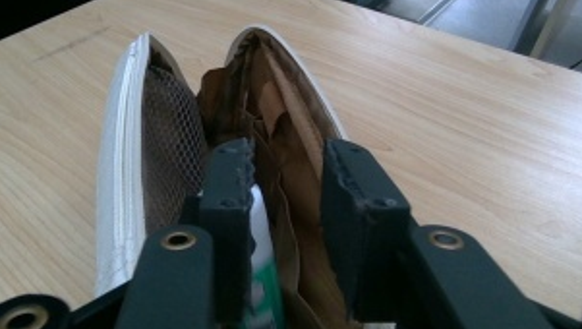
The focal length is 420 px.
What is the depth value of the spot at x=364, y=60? 15.4 inches.
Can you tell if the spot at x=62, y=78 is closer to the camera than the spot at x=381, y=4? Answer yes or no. Yes.
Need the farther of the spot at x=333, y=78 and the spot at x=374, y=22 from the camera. The spot at x=374, y=22.
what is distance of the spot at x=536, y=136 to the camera 12.7 inches.
